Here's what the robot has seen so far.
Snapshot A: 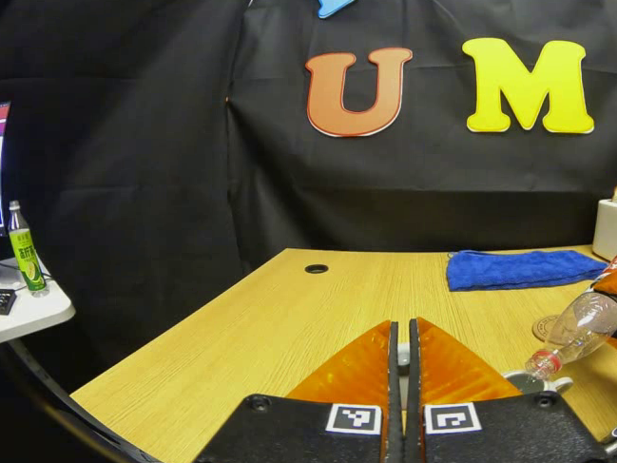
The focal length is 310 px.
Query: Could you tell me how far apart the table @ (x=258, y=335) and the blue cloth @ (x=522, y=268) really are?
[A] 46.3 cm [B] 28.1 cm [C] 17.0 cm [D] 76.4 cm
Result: [A]
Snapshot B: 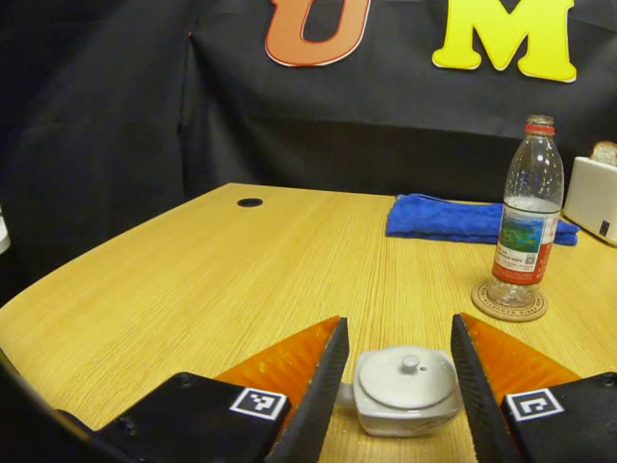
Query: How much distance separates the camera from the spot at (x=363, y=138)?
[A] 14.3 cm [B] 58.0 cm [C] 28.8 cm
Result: [B]
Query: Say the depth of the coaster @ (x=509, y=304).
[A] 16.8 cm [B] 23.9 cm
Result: [B]
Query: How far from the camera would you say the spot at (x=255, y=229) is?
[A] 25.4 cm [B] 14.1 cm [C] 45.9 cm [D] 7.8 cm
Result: [C]
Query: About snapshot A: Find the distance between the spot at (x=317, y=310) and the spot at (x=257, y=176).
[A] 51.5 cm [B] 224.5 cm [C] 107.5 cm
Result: [A]
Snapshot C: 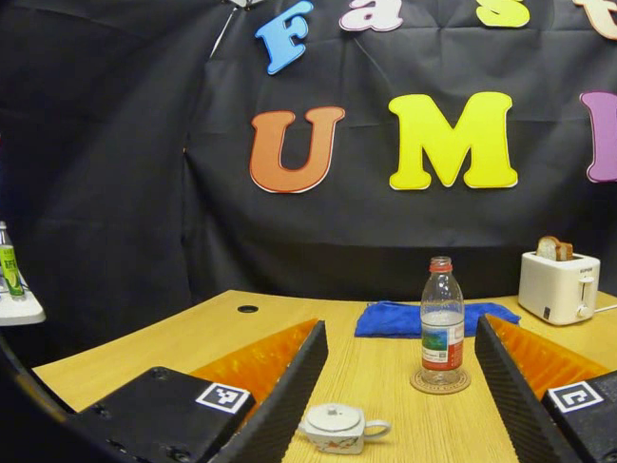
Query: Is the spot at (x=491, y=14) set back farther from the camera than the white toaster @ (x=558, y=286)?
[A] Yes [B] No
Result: [A]
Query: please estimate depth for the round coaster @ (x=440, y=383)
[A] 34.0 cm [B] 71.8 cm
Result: [A]
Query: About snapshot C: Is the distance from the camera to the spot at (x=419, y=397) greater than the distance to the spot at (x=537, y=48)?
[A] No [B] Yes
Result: [A]
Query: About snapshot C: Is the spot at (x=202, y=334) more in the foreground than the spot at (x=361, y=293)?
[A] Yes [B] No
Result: [A]
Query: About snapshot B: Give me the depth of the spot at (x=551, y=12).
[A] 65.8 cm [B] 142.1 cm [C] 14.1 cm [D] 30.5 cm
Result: [D]
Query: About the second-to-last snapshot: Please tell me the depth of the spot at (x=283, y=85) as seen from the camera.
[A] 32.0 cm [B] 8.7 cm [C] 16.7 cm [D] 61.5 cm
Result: [D]
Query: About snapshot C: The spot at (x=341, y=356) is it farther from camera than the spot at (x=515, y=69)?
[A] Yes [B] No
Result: [B]
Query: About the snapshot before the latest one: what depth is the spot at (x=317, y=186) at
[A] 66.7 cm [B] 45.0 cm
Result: [A]
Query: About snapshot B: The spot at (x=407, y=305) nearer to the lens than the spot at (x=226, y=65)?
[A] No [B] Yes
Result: [B]
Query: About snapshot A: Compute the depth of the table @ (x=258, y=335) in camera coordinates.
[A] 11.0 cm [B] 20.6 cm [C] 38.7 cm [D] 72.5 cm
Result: [C]
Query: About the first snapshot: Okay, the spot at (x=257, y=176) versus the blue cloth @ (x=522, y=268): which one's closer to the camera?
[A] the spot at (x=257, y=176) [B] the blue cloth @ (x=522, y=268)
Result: [B]
